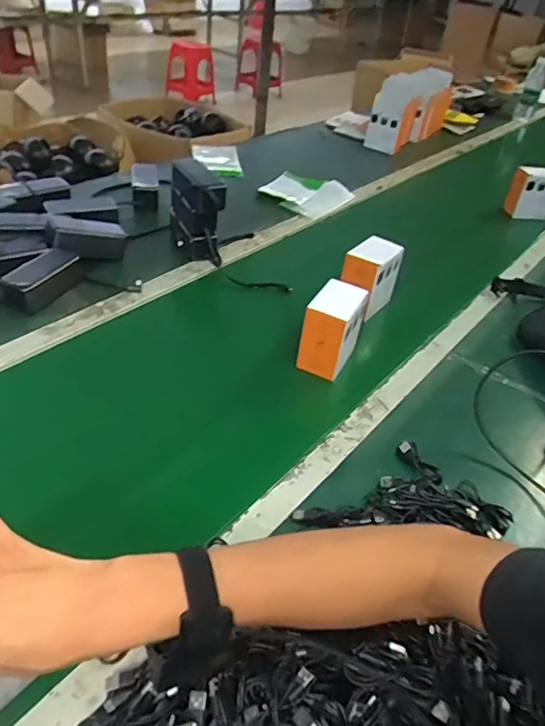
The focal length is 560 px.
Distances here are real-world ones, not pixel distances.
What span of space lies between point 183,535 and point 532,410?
0.692 meters

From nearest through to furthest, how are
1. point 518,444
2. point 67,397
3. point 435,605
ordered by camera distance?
point 435,605
point 518,444
point 67,397

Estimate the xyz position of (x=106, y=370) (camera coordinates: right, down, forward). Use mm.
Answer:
(-308, 13, 1043)

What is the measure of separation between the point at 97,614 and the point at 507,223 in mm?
1433

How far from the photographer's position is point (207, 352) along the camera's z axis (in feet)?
3.352

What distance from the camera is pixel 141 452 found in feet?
3.580

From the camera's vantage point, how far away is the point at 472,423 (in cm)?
77.8

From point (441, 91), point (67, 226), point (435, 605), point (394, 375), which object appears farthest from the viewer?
point (441, 91)

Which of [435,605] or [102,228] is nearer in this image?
[435,605]

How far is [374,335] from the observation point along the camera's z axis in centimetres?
99.7

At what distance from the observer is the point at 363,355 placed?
0.996 m

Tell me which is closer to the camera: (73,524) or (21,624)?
(21,624)

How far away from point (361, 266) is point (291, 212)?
0.426 meters

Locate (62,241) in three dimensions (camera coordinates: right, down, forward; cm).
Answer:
(-34.7, -20.0, 92.7)

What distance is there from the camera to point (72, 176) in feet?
6.604

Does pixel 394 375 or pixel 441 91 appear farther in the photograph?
pixel 441 91

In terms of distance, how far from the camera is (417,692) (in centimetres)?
43.3

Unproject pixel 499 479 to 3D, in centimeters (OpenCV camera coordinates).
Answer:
(28.6, 14.7, 70.9)

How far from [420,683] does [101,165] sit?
200.9 cm

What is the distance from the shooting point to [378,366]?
103.4 centimetres

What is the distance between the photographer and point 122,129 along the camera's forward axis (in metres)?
2.166

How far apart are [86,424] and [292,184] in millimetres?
741

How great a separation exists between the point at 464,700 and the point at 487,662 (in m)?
0.045
